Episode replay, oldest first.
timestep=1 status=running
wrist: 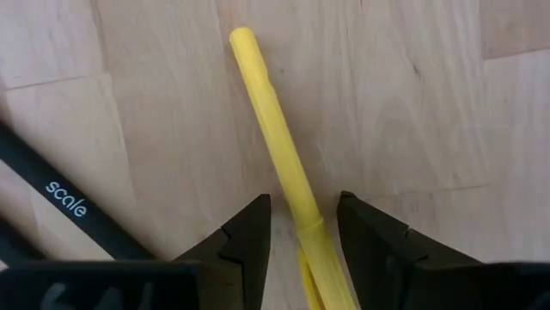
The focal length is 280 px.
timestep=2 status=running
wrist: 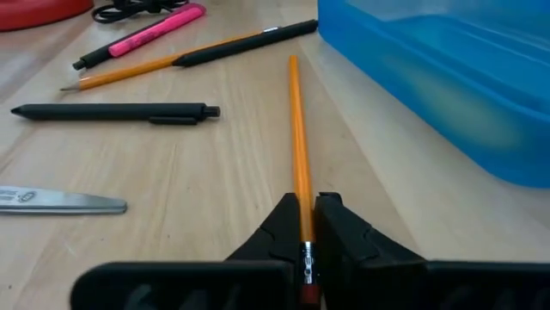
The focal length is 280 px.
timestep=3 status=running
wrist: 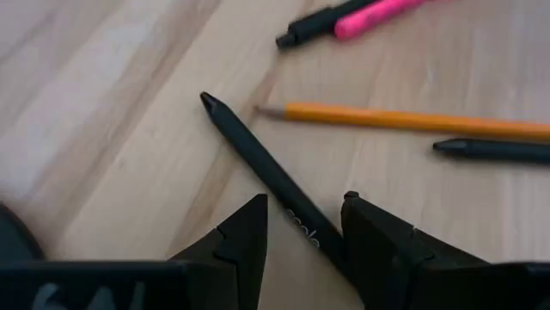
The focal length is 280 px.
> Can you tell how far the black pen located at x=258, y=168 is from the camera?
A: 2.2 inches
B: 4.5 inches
B
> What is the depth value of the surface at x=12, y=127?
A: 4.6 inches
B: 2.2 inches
A
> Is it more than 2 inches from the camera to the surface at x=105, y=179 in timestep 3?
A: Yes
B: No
A
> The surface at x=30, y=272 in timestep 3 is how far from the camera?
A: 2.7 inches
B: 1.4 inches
B
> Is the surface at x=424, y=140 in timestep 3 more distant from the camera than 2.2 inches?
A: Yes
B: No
A
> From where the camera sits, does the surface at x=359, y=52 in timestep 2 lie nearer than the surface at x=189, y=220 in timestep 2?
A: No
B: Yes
A
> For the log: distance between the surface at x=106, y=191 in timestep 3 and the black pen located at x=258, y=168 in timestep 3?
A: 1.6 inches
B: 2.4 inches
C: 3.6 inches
B
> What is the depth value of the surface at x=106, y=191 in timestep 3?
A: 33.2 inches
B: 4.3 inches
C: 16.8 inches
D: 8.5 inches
B
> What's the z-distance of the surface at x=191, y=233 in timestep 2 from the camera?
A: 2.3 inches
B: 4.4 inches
B
